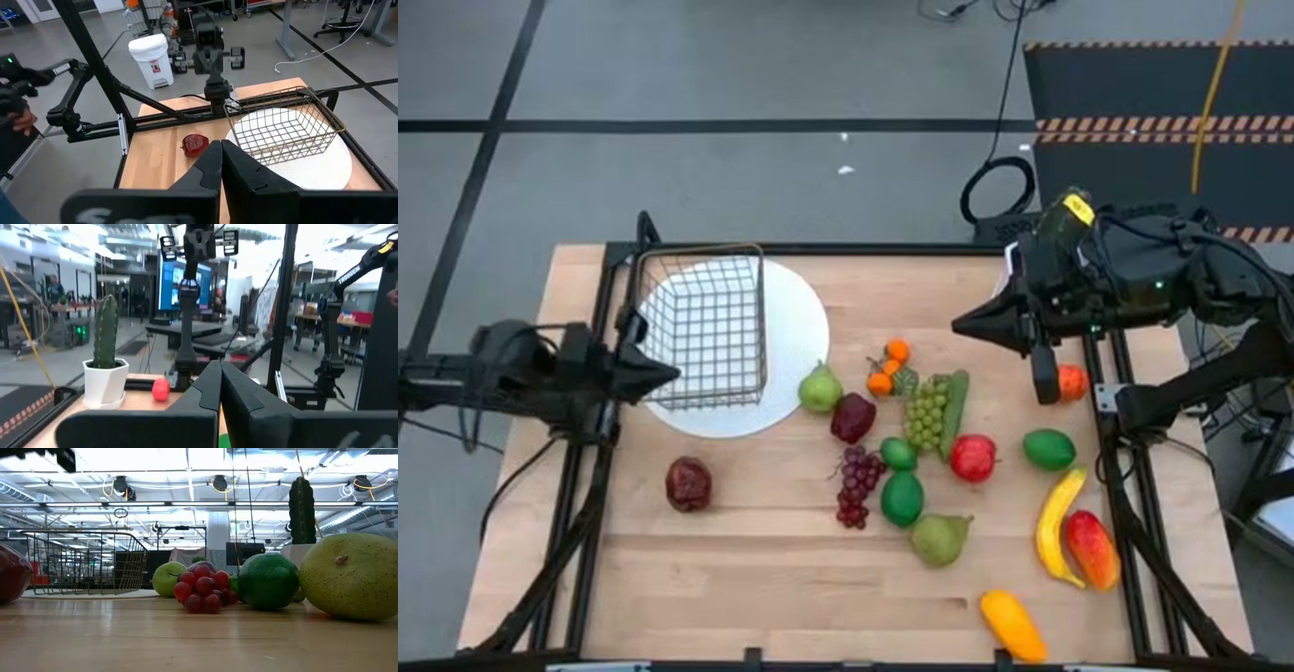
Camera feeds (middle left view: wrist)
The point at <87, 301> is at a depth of 16.1 ft.
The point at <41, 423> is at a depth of 1.7 ft.
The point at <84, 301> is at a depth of 15.9 ft.
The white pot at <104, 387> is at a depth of 2.0 ft.
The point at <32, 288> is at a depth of 13.2 ft.
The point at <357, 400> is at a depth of 7.6 ft.
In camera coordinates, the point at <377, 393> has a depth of 6.7 ft.
